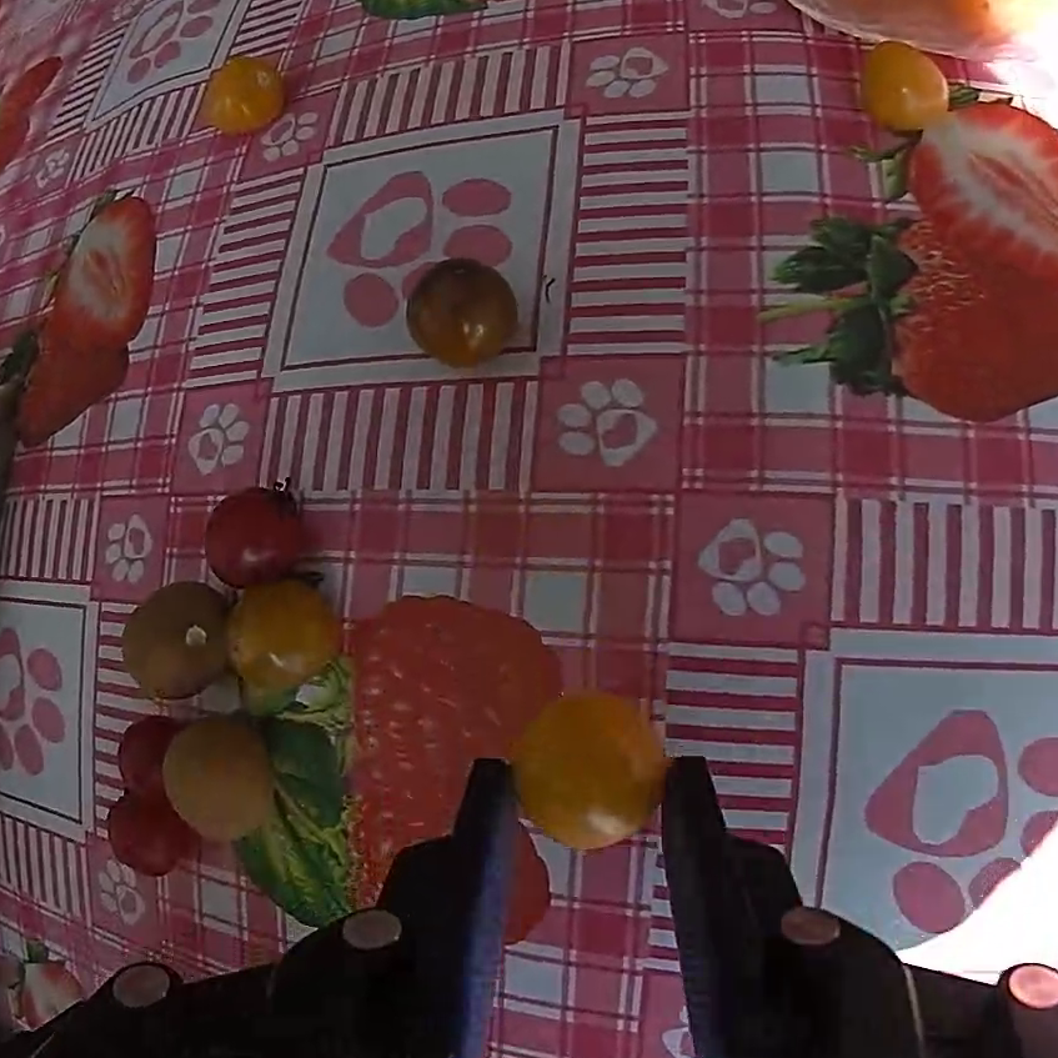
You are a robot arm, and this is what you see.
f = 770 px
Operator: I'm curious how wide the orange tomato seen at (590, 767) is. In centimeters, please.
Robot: The breadth of the orange tomato seen at (590, 767) is about 2.3 cm.
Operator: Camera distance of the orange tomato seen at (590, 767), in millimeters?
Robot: The distance between the lens and the orange tomato seen at (590, 767) is 109 mm.
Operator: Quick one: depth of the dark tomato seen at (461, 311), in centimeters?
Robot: Along the camera's viewing axis, the dark tomato seen at (461, 311) is 14.1 cm out.
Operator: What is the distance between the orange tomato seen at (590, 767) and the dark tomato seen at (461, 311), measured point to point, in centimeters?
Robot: The orange tomato seen at (590, 767) and the dark tomato seen at (461, 311) sit about 8.9 cm from each other.
